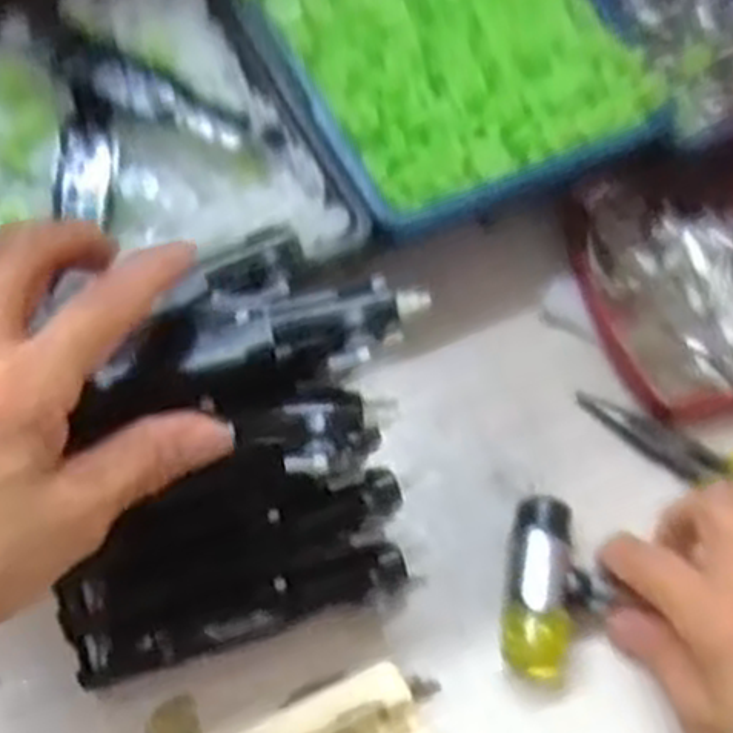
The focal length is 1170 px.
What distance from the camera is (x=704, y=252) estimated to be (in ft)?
1.709

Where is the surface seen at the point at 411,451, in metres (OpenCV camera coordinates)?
(0.018, 0.034, 0.469)

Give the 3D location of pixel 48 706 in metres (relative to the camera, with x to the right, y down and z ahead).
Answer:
(-0.110, 0.118, 0.396)

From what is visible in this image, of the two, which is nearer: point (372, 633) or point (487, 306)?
point (372, 633)

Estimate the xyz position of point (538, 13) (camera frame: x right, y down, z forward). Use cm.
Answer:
(7.3, -15.0, 50.9)

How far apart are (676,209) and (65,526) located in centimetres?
33.7

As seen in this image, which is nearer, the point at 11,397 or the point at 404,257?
the point at 11,397

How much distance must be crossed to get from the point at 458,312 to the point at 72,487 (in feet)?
0.768

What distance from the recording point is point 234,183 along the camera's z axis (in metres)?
0.461

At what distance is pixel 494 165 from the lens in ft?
1.599

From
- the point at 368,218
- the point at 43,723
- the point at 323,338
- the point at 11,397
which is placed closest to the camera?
the point at 11,397

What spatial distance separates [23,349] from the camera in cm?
29.8

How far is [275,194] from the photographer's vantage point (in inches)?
18.08

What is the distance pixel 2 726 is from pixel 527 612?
0.617 feet

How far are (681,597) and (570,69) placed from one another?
23.2 centimetres

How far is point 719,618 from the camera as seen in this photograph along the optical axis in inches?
14.70

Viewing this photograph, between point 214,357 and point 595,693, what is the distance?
0.190 m

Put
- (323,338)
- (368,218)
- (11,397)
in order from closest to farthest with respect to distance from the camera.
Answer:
(11,397) → (323,338) → (368,218)

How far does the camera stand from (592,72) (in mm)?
498

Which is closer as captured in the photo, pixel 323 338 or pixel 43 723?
pixel 323 338

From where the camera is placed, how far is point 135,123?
46.5 centimetres

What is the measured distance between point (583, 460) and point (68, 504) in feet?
0.772

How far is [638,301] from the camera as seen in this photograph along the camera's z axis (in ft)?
1.670
